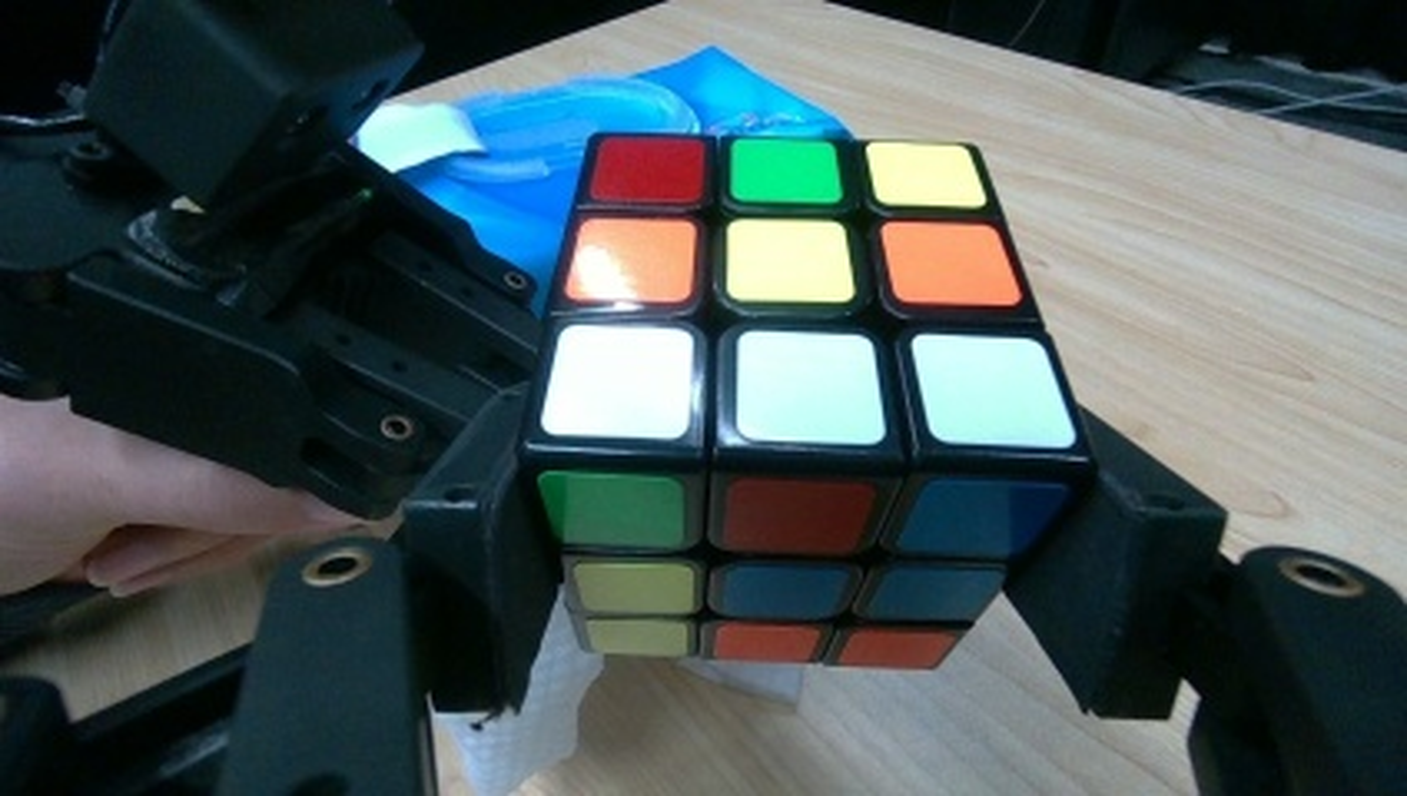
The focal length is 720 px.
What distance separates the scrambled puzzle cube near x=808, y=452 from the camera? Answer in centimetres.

about 7.0 centimetres

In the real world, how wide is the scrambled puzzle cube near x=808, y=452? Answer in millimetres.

about 56 millimetres

